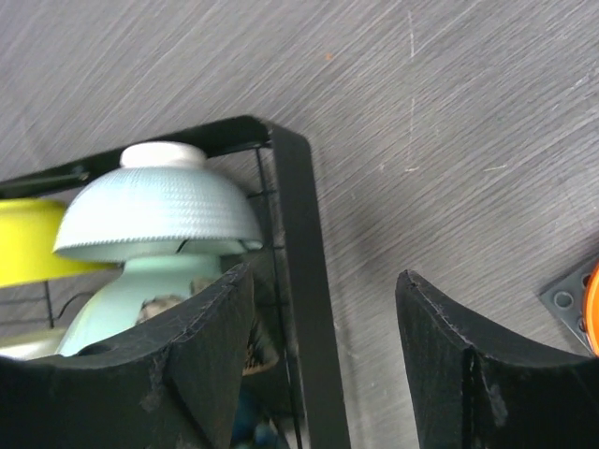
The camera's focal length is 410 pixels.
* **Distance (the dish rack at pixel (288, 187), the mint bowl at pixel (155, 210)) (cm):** 6.6
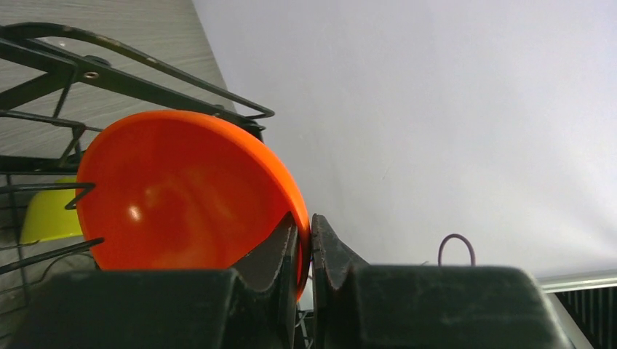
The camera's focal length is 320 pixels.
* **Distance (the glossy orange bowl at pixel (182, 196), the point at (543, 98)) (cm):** 81.8
